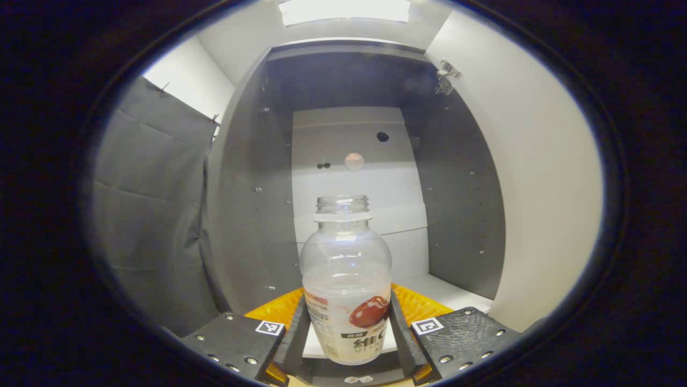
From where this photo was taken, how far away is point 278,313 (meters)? Approximately 0.082 m.
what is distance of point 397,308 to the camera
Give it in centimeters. The camera is 8.8 cm from point 397,308.
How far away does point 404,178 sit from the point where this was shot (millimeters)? I'd say 432 mm.
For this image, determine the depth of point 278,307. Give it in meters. Maybe 0.091 m.
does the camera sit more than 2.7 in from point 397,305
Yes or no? yes
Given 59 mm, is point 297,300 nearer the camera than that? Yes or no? no
